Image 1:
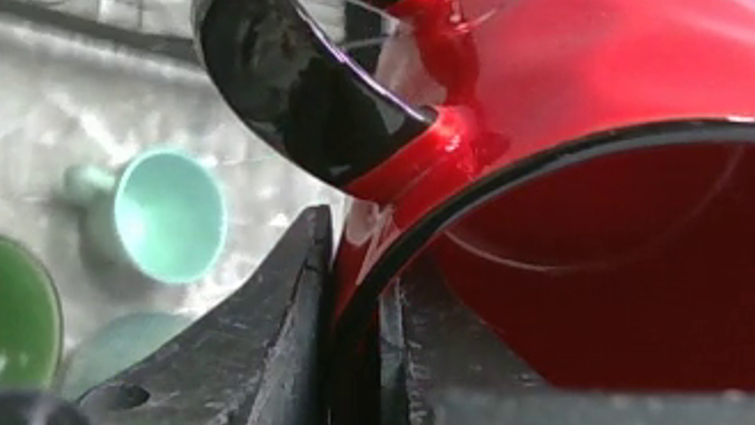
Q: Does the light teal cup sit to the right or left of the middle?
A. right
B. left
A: B. left
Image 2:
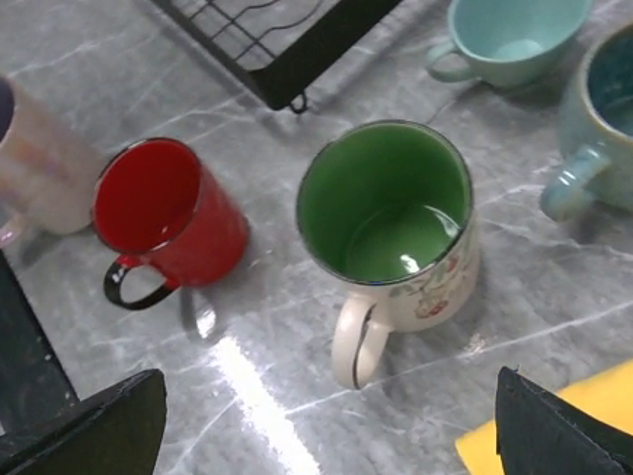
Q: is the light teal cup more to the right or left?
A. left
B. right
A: B. right
